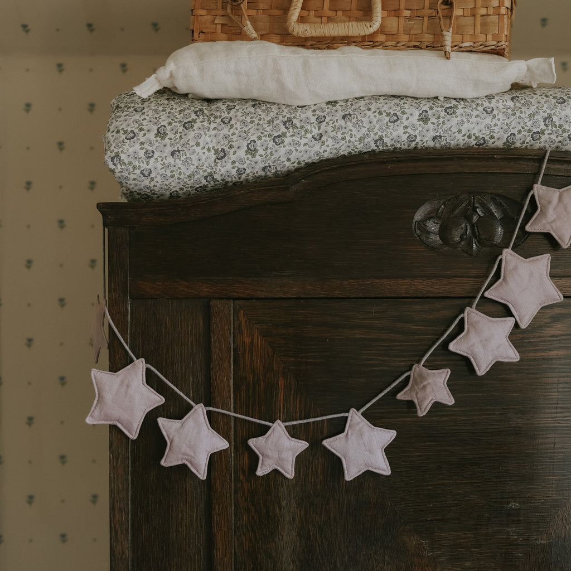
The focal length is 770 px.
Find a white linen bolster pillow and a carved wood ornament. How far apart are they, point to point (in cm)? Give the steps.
White linen bolster pillow: pixel (336, 72), depth ≈ 106.8 cm
Carved wood ornament: pixel (469, 223), depth ≈ 106.3 cm
Gap in the image plane ≈ 27.8 cm
Depth gap = 106.8 - 106.3 = 0.5 cm
Total distance = sqrt(gap in the image plane^2 + depth gap^2) = sqrt(27.8^2 + 0.5^2) = 27.8 cm
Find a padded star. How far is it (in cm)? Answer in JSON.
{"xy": [122, 398], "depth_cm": 106.5}
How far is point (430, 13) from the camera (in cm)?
111.1
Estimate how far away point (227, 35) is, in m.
1.147
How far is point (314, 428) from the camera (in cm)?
106.6
